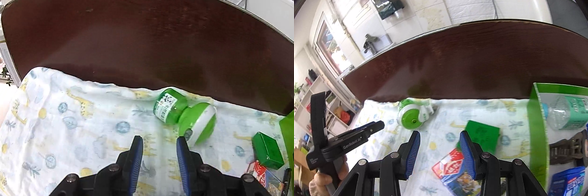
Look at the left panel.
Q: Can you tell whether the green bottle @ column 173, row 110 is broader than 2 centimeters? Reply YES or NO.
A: YES
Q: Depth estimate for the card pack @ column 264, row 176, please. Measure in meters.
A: 0.158 meters
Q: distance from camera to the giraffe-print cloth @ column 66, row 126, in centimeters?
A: 16.9 centimeters
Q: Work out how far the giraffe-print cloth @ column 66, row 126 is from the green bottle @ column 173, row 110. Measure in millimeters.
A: 149 millimeters
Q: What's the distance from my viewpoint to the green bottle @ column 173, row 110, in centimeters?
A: 17.5 centimeters
